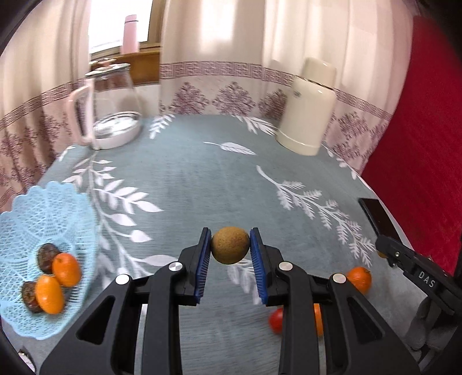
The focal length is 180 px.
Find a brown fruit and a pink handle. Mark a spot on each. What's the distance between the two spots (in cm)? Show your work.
Brown fruit: pixel (231, 241), depth ≈ 11.0 cm
Pink handle: pixel (82, 140), depth ≈ 28.0 cm
Offset in the image plane ≈ 35.2 cm
Depth offset = 28.0 − 11.0 = 17.0 cm
Straight-line distance = √(offset in the image plane² + depth offset²) = √(35.2² + 17.0²) = 39.1 cm
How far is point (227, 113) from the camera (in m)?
0.576
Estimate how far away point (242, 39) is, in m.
0.407
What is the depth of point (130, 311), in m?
0.050
